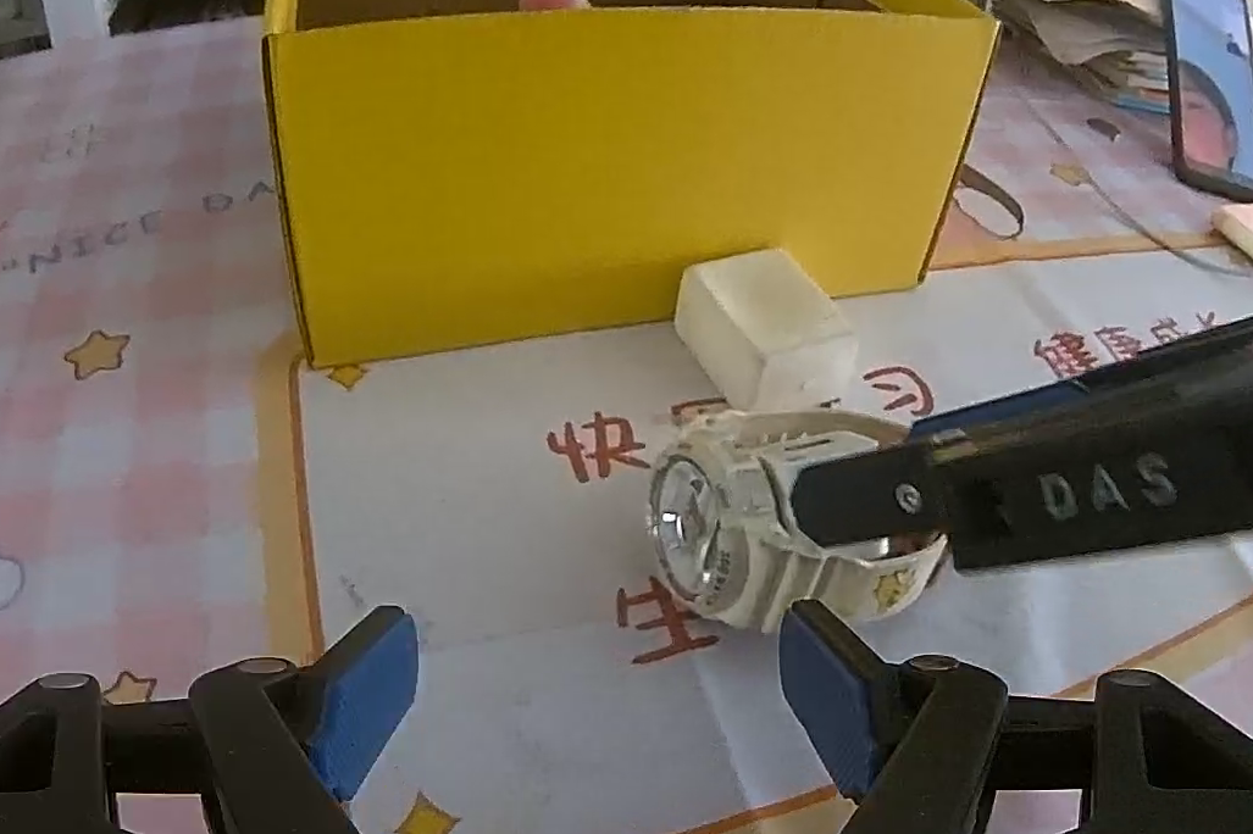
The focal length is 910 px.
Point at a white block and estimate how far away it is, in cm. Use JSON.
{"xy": [760, 328], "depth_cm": 28.1}
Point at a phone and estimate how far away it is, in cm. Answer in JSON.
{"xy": [1208, 20], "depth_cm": 47.3}
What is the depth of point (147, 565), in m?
0.23
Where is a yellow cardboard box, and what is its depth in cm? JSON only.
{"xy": [482, 168], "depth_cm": 25.8}
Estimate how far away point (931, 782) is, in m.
0.07
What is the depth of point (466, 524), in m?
0.25
